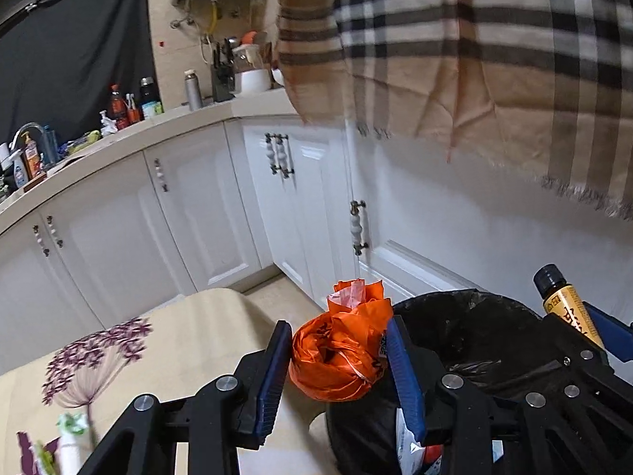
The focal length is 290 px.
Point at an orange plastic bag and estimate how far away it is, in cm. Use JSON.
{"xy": [335, 363], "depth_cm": 10.6}
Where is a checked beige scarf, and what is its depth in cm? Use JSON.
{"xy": [463, 30], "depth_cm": 18.8}
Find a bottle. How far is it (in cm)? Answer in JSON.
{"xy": [560, 296], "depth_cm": 12.9}
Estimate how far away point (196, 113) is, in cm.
76.9
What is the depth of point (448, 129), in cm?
25.4
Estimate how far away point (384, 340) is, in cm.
11.6
